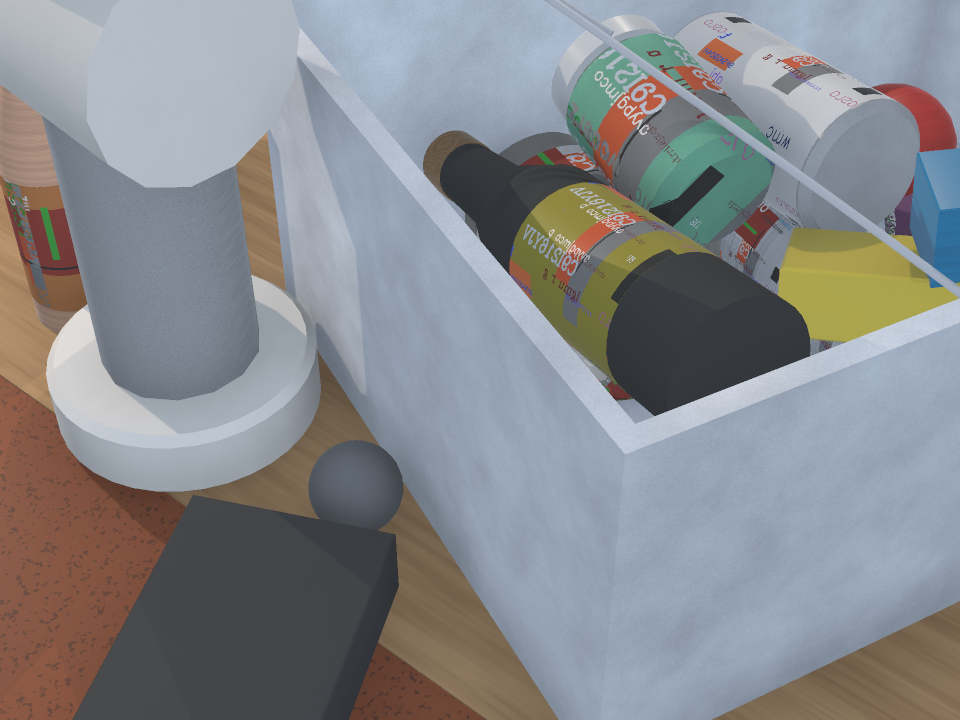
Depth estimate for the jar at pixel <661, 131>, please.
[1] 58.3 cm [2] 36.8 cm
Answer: 1
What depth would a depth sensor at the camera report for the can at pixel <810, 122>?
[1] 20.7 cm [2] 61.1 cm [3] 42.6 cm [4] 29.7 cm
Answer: 2
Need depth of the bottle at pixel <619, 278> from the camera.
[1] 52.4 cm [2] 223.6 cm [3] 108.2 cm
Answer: 1
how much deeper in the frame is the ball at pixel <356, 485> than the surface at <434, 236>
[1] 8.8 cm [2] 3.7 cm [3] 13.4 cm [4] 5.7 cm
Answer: 1
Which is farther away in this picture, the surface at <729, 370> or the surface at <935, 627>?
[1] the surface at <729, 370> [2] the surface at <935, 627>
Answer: 2
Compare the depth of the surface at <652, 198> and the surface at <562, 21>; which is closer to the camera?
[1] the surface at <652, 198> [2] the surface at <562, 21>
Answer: 1
